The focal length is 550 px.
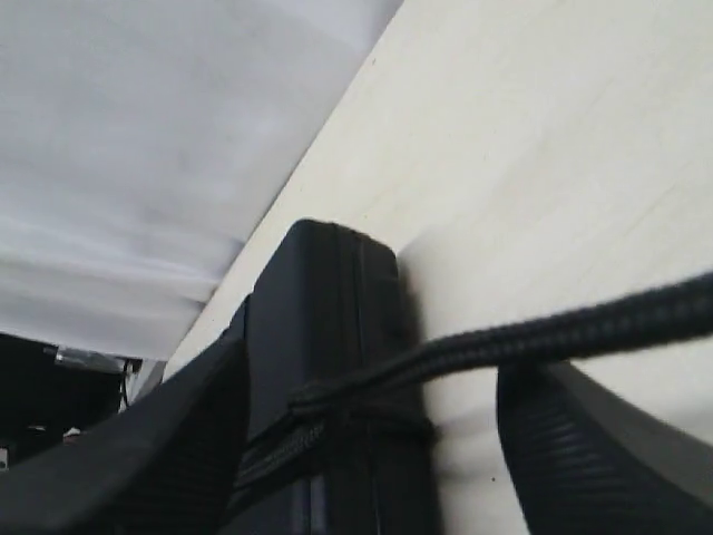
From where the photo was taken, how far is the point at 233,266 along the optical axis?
676mm

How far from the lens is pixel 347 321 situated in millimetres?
234

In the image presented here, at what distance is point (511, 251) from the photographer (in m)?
0.218

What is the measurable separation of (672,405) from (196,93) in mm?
441

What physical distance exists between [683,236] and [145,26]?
0.416 metres

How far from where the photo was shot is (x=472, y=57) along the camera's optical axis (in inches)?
11.60

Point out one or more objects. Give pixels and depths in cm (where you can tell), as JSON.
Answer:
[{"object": "cord", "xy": [557, 332]}, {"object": "case", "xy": [323, 290], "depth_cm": 24.1}]

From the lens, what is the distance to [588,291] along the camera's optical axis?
178 mm

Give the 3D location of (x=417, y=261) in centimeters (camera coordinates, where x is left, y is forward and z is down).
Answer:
(-3.2, 28.2, 0.8)

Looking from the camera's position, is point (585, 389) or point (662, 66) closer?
point (585, 389)

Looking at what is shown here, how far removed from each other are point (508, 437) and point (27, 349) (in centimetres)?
139.5

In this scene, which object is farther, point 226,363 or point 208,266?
point 208,266

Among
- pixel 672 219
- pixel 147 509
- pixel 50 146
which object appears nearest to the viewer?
pixel 147 509

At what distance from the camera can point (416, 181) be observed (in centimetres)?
31.0

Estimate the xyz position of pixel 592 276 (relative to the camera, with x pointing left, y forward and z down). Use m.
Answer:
(-0.077, 0.179, 0.010)

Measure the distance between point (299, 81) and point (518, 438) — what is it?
16.47 inches

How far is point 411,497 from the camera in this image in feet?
0.663

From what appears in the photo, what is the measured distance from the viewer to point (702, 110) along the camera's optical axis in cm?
16.1
